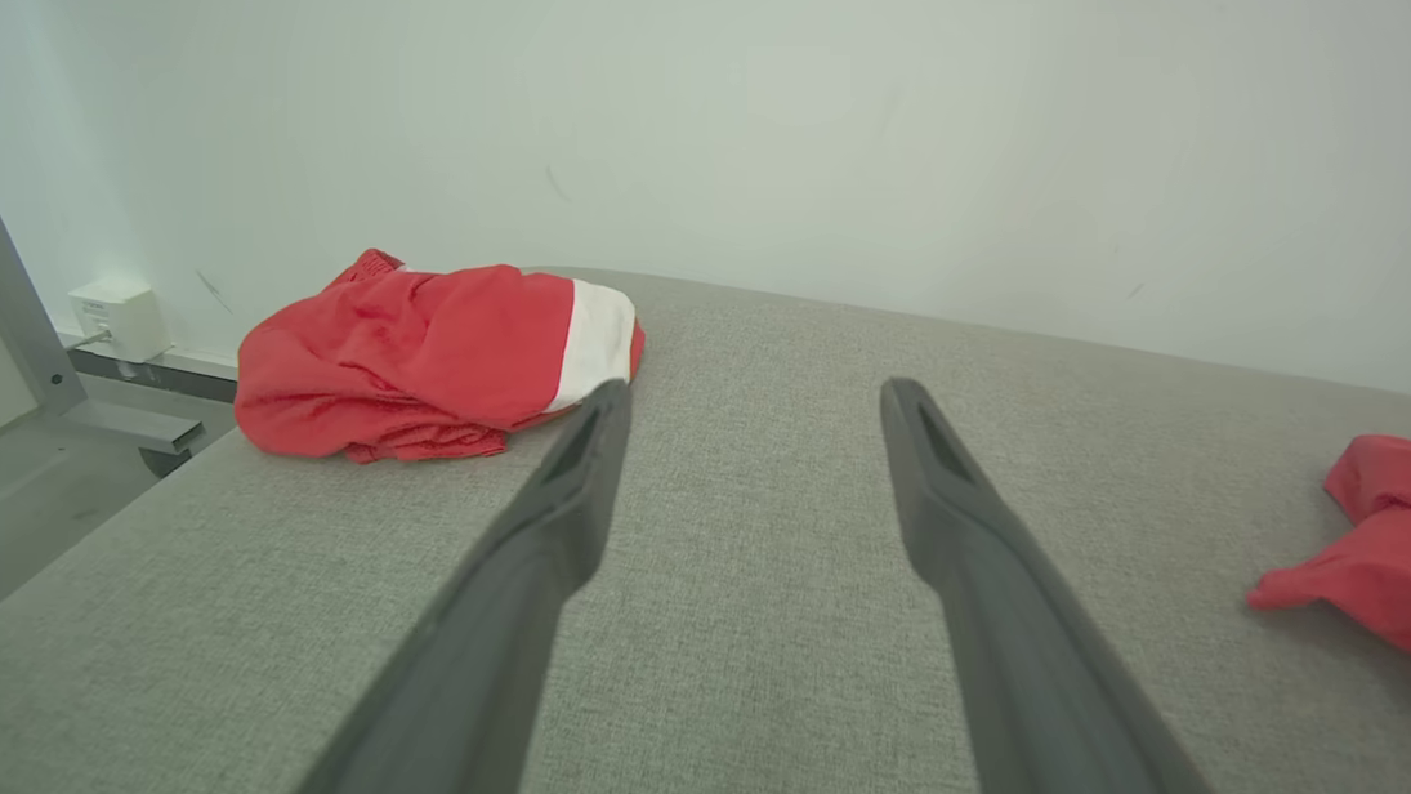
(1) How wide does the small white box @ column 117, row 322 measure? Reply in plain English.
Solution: Best guess: 9.6 centimeters.
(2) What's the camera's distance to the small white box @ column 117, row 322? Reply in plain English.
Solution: About 73.5 centimeters.
